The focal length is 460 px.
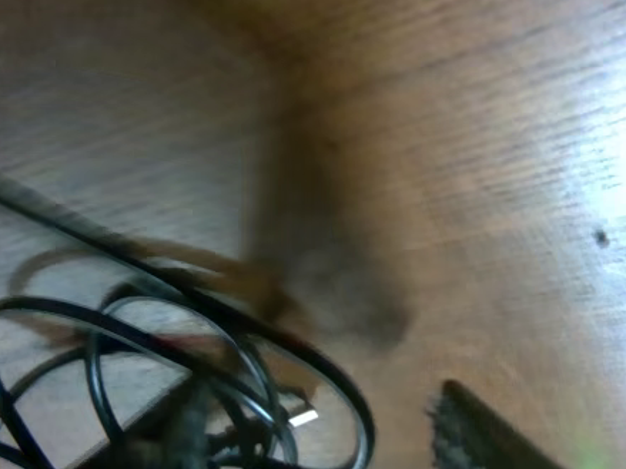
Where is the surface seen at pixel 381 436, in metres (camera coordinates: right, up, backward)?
(0.020, -0.059, -0.134)

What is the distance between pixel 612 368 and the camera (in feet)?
0.34

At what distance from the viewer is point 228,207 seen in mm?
88

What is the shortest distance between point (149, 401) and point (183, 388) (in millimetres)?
58

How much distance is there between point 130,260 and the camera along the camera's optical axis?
3.92 inches

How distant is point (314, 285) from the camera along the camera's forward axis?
98 mm

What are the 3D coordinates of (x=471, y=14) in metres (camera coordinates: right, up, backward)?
(0.022, 0.030, -0.063)

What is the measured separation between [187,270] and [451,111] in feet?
0.20

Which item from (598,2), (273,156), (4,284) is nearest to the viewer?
(598,2)

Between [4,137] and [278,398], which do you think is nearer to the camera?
[4,137]

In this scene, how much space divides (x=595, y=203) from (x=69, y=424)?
159 millimetres

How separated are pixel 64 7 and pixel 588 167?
8.5 centimetres

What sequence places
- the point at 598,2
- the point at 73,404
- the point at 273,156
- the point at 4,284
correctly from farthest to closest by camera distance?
the point at 73,404 > the point at 4,284 > the point at 273,156 > the point at 598,2

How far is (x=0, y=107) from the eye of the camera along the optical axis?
80 millimetres

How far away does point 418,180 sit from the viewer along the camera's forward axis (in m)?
0.08

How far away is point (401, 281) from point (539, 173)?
34mm

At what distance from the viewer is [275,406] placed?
0.12 m

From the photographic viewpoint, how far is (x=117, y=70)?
7.4 centimetres

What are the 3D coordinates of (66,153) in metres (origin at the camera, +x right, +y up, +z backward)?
(-0.045, 0.015, -0.085)

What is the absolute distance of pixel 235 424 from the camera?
0.397ft

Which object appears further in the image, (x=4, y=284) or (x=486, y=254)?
(x=4, y=284)

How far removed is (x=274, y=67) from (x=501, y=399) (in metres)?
0.10

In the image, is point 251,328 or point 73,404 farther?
point 73,404
